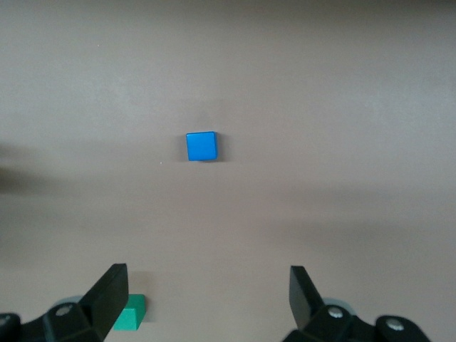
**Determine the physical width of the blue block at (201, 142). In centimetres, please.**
5.2

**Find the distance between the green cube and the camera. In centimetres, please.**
55.2

